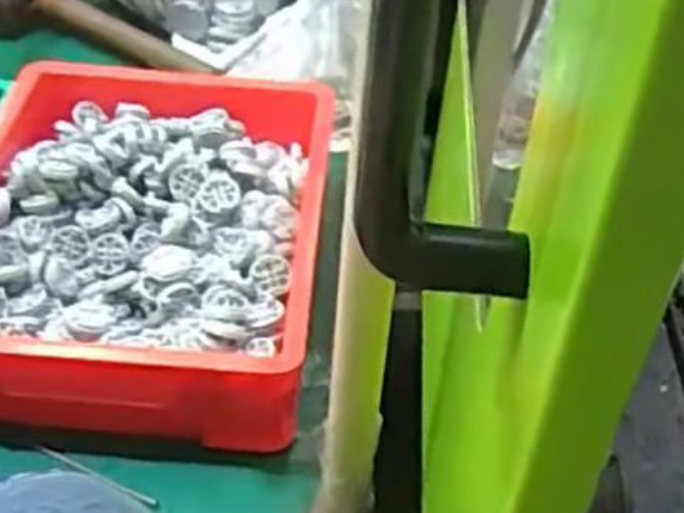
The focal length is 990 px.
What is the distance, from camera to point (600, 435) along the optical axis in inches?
11.13

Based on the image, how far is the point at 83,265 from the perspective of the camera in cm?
72.7

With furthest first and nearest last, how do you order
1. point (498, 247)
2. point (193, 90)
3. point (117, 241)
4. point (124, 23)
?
point (124, 23) → point (193, 90) → point (117, 241) → point (498, 247)

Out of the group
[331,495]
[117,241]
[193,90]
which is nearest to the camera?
[331,495]

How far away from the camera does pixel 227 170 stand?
764mm

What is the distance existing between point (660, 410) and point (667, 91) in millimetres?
487

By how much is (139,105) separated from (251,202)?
172mm

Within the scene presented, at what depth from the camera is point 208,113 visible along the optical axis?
0.815 meters

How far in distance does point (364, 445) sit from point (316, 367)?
0.138 meters

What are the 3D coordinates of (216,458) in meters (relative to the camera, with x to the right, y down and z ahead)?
(-0.082, 0.132, 0.643)

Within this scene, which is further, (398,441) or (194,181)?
(194,181)

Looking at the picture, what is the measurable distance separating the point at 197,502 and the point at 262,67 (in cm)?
51.6

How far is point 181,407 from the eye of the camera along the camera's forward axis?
61.1 centimetres

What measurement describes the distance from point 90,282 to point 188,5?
1.481 ft

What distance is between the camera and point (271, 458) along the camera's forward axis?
640 mm

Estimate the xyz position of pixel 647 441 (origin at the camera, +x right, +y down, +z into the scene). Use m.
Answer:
(0.196, 0.118, 0.644)

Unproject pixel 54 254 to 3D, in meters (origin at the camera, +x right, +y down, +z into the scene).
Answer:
(-0.214, -0.001, 0.731)

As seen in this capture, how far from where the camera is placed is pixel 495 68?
604 mm

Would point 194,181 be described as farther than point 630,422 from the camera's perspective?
Yes

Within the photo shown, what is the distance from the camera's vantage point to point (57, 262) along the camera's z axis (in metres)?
0.726

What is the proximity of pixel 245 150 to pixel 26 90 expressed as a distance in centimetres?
23.0

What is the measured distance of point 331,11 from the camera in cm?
106.1

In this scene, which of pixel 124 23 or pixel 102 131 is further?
pixel 124 23
